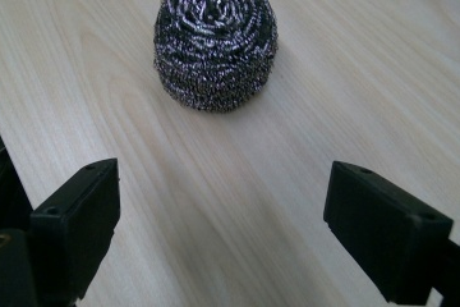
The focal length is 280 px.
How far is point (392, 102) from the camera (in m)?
0.146
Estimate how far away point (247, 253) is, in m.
0.133
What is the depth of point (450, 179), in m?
0.135
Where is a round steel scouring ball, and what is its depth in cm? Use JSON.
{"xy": [215, 35], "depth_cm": 11.8}
